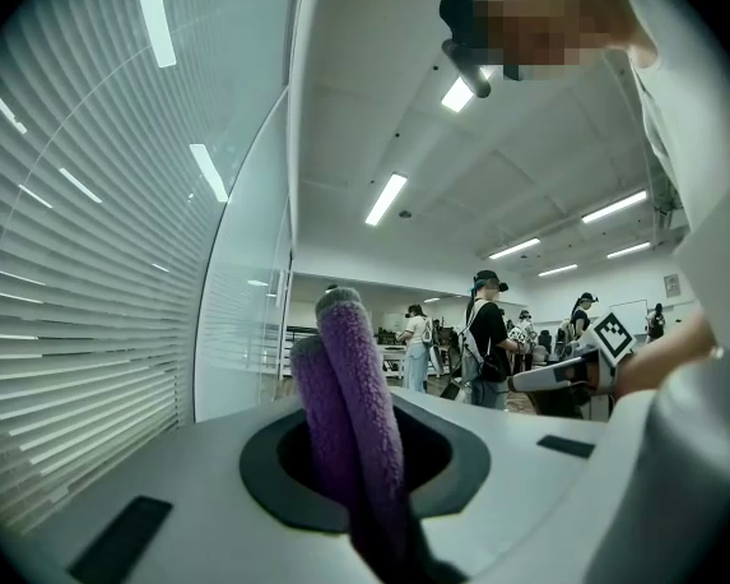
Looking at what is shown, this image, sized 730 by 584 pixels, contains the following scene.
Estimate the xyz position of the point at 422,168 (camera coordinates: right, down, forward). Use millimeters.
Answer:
(1002, -2121, 2929)

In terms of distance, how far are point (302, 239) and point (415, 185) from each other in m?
2.560

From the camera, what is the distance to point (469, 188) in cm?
319.1

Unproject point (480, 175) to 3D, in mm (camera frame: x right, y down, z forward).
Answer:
(2071, -2063, 2825)

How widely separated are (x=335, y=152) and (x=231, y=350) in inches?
120.73

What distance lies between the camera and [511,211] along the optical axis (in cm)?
351.2

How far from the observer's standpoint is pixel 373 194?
3.556m

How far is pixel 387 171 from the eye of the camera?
3041 mm

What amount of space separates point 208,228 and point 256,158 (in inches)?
19.90

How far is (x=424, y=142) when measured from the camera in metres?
2.393

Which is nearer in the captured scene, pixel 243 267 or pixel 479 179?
pixel 243 267

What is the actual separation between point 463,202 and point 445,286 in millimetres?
2170

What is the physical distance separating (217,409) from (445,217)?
4.908 m

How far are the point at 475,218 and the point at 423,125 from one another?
2682 millimetres

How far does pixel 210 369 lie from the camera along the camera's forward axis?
57.4 centimetres

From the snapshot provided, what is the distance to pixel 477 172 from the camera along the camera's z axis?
2795 mm

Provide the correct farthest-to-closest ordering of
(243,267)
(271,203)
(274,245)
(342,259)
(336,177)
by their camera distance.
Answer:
(342,259)
(336,177)
(274,245)
(271,203)
(243,267)

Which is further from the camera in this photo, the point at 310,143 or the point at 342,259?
the point at 342,259

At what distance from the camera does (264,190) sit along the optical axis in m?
0.987

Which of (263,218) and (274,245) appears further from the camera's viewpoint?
(274,245)

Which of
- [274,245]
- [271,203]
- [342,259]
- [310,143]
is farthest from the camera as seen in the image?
[342,259]

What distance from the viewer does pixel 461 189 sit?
3261mm

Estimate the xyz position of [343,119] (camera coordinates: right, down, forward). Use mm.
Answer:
(-267, -2302, 2033)
